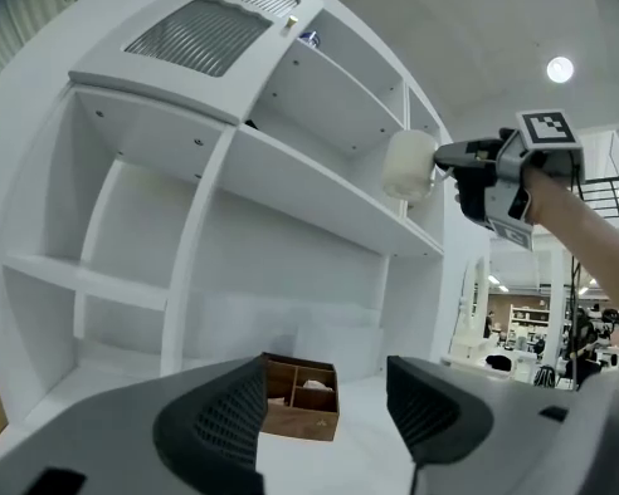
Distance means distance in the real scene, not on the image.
Now find how far pixel (277, 304) is from pixel (276, 151).
Estimated: 411 mm.

Estimate the camera's range to pixel (454, 298).
It's roughly 1113 mm from the lens.

At which pixel can you see the cup, and how far away, in millimeters? Not visible? Then just say 'unknown'.
(408, 162), 249 mm

